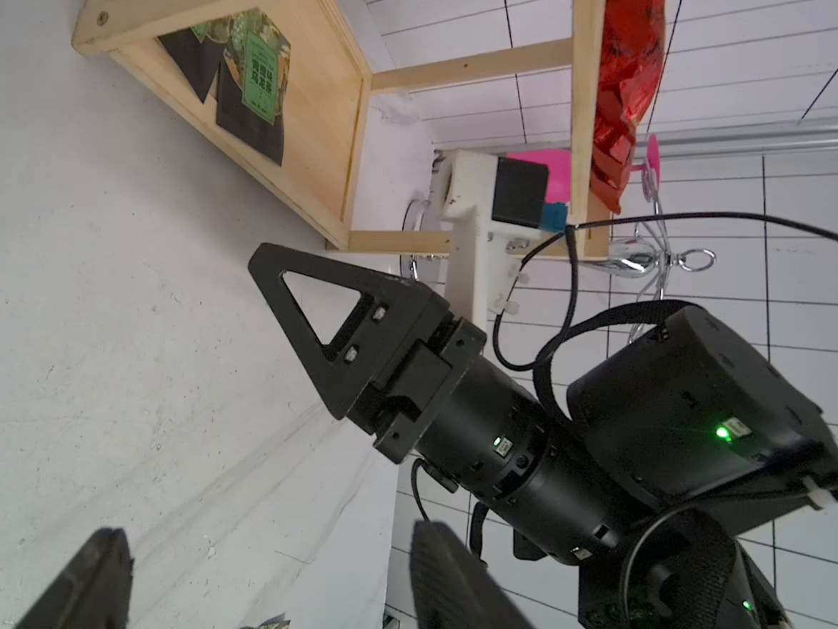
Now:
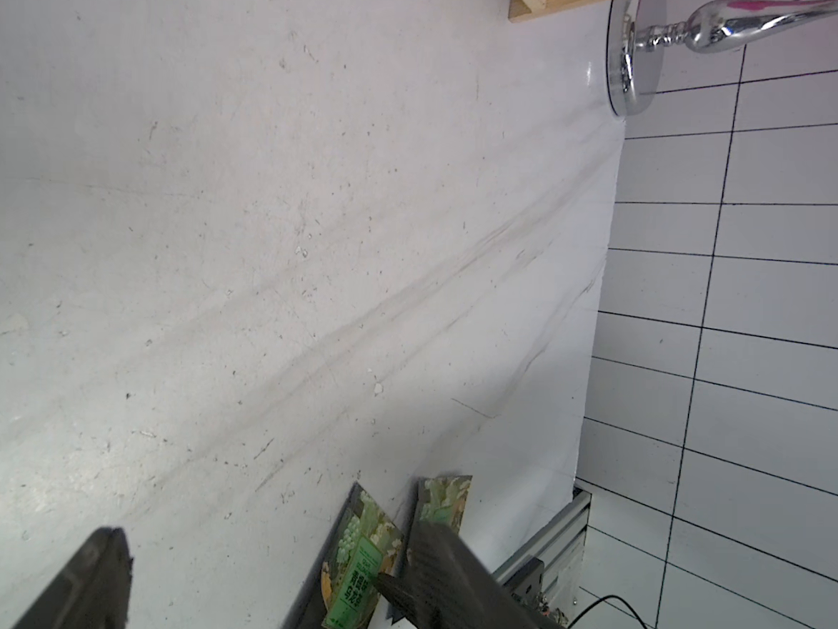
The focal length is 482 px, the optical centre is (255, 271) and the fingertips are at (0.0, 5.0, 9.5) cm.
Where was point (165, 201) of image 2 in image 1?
[52, 424]
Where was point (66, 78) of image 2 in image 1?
out of view
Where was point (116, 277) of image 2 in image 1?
[3, 490]
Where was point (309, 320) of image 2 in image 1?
[158, 501]
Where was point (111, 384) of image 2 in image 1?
out of view
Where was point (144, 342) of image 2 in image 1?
[18, 541]
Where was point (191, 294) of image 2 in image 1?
[62, 495]
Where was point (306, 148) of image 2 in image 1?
[166, 366]
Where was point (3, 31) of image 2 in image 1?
out of view
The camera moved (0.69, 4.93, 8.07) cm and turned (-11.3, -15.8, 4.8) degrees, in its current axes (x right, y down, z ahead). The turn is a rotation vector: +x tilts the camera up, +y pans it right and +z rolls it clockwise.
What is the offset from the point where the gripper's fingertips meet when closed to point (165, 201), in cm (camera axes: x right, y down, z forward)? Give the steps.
Same point in image 1: (52, 424)
Lens distortion: small, but non-square pixels can throw off triangulation
Estimated depth ≈ 17.7 cm
Right of the camera ≈ -3.3 cm
Down from the camera ≈ -2.4 cm
From the fingertips = (right, down, depth) - fingertips = (-3.3, -2.4, 17.7) - (0.0, 5.0, 9.5) = (-3.3, -7.4, 8.2) cm
Would closing now pinch that exact spot? no
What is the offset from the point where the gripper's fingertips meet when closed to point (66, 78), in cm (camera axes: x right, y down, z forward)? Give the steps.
Same point in image 1: out of view, so can't triangulate
Estimated depth ≈ 14.9 cm
Right of the camera ≈ -5.9 cm
Down from the camera ≈ -5.6 cm
From the fingertips = (right, down, depth) - fingertips = (-5.9, -5.6, 14.9) - (0.0, 5.0, 9.5) = (-5.9, -10.6, 5.4) cm
Would closing now pinch that exact spot? no
